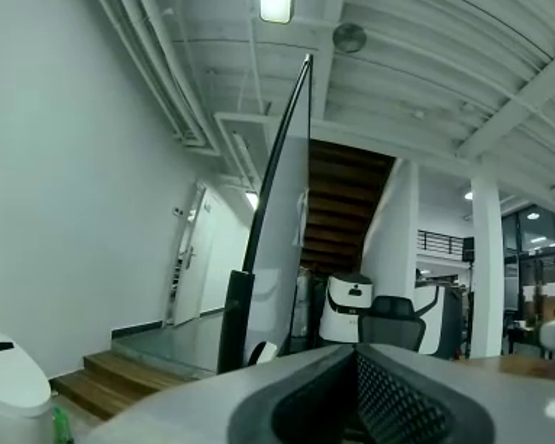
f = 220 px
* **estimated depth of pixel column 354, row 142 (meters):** 2.09
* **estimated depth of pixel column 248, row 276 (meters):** 0.34
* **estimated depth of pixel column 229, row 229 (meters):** 4.56
